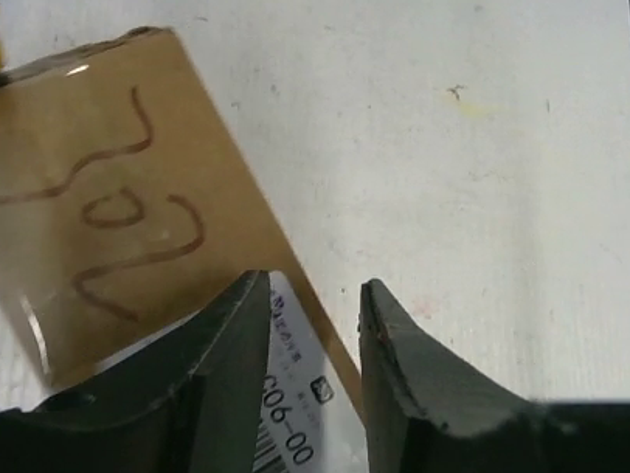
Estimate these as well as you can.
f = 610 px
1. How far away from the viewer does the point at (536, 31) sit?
292 millimeters
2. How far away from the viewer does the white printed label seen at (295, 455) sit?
155 millimeters
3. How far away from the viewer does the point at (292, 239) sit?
241 millimeters
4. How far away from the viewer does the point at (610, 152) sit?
294 millimeters
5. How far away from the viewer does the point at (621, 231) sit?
288 millimeters
